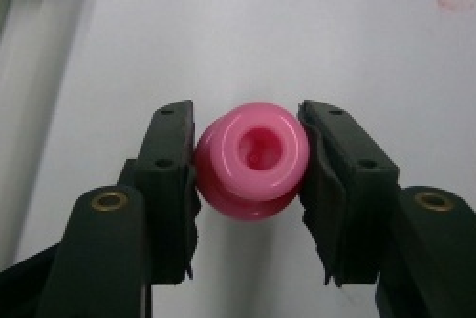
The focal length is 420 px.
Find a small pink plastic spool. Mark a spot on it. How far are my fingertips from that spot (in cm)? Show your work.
Where the fingertips would meet: at (257, 177), depth ≈ 11.2 cm
Small pink plastic spool: at (251, 154), depth ≈ 9.2 cm
Forward = object depth - fingertip depth = 9.2 - 11.2 = -2.0 cm
Right of the fingertips ≈ -0.3 cm
Down from the fingertips ≈ -0.6 cm
Total distance = sqrt(forward^2 + right^2 + down^2) = sqrt((-2.0)^2 + (-0.3)^2 + (-0.6)^2) = 2.1 cm
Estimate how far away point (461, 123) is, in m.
0.13
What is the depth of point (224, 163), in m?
0.08
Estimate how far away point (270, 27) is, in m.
0.14
